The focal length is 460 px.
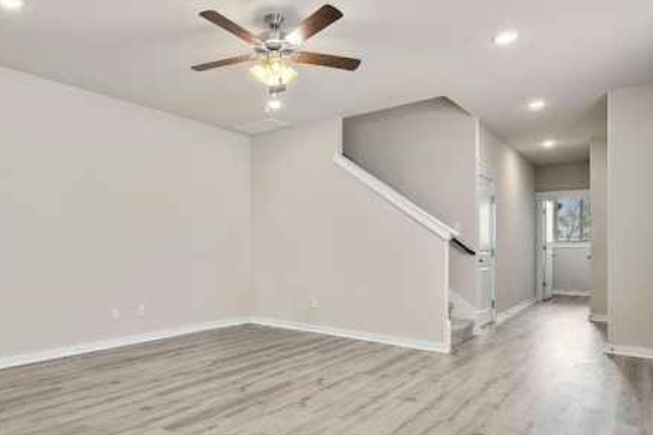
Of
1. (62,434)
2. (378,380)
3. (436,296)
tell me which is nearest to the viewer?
(62,434)

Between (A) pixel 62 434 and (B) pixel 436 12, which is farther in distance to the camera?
(B) pixel 436 12

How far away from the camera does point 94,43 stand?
3494 mm

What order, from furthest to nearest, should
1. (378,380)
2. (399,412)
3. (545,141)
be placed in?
(545,141) → (378,380) → (399,412)

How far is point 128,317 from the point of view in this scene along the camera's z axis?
4778 millimetres

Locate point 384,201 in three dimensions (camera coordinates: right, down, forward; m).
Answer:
(0.63, -0.16, 5.34)

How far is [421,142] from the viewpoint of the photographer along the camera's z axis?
6.13 meters

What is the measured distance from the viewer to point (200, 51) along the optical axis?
371 cm

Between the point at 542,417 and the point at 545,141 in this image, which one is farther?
the point at 545,141

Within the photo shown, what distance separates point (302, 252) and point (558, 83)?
3278mm

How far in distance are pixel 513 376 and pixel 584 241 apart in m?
7.65

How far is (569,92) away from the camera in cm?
506

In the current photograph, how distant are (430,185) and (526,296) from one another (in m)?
3.77

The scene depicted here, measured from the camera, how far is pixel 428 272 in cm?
501

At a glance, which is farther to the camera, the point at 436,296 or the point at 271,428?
the point at 436,296

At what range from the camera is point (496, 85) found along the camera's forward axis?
475 centimetres

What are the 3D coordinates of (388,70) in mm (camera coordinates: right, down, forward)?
(533, -1307, 4280)

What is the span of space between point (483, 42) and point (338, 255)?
111 inches

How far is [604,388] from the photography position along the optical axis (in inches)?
147

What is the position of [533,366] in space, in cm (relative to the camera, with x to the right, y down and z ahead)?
(187, 137, 434)

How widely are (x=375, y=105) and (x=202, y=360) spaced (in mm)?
3335

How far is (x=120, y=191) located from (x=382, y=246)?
299cm

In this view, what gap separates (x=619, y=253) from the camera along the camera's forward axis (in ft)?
16.1
